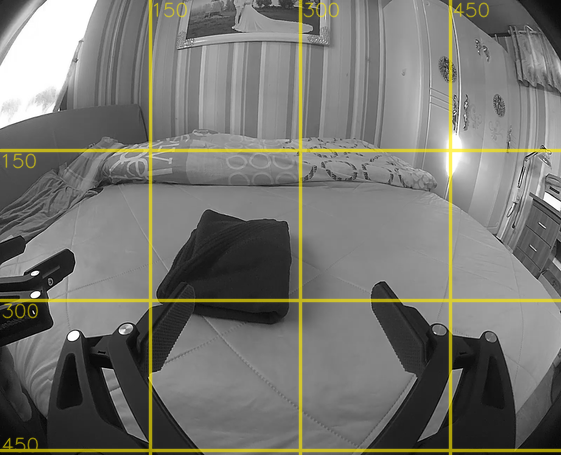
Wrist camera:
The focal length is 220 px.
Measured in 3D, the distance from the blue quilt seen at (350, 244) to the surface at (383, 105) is one thousand seven hundred fifty-three millimetres.
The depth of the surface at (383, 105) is one thousand six hundred six millimetres.
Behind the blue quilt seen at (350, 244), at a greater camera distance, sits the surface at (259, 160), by three hundred ninety-three millimetres.
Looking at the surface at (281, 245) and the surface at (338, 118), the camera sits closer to the surface at (281, 245).
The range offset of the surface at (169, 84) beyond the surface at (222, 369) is one thousand two hundred fifty-eight millimetres.
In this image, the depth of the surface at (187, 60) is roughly one thousand three hundred ninety-one millimetres.
